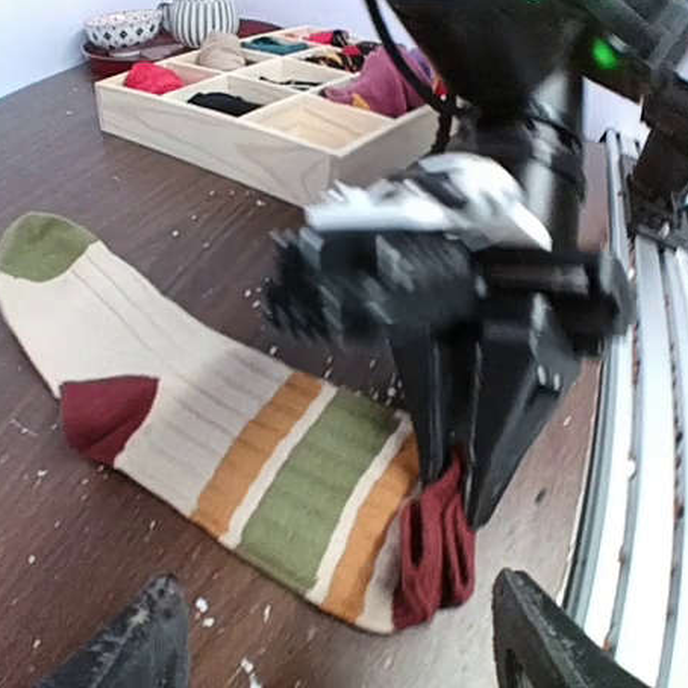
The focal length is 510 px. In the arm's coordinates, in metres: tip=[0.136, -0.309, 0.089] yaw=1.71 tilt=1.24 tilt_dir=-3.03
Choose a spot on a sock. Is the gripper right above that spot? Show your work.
Sock: at (296, 472)
Spot straight below the gripper: (322, 666)
Offset right in the image ~ -0.012 m
Offset up in the image ~ 0.077 m
Image right, in the arm's axes = (cos(yaw), sin(yaw)) = (cos(1.71), sin(1.71)) = (-0.139, 0.990)
Image up, in the arm's axes = (-sin(yaw), cos(yaw)) = (-0.990, -0.139)
Move = offset right * image right + offset up * image up = -0.012 * (-0.139, 0.990) + 0.077 * (-0.990, -0.139) = (-0.075, -0.023) m
Goal = tip + move = (0.136, -0.309) + (-0.075, -0.023) = (0.061, -0.332) m
Length of the move = sqrt((-0.075)**2 + (-0.023)**2) = 0.078 m
Lined up (within 0.02 m)? 0.078 >= 0.02, so no
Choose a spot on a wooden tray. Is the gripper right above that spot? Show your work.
Wooden tray: at (302, 143)
Spot straight below the gripper: (322, 666)
Offset right in the image ~ -0.022 m
Offset up in the image ~ 0.287 m
Image right, in the arm's axes = (cos(yaw), sin(yaw)) = (cos(1.71), sin(1.71)) = (-0.139, 0.990)
Image up, in the arm's axes = (-sin(yaw), cos(yaw)) = (-0.990, -0.139)
Move = offset right * image right + offset up * image up = -0.022 * (-0.139, 0.990) + 0.287 * (-0.990, -0.139) = (-0.281, -0.062) m
Goal = tip + move = (0.136, -0.309) + (-0.281, -0.062) = (-0.145, -0.371) m
Length of the move = sqrt((-0.281)**2 + (-0.062)**2) = 0.288 m
Lined up (within 0.02 m)? 0.288 >= 0.02, so no
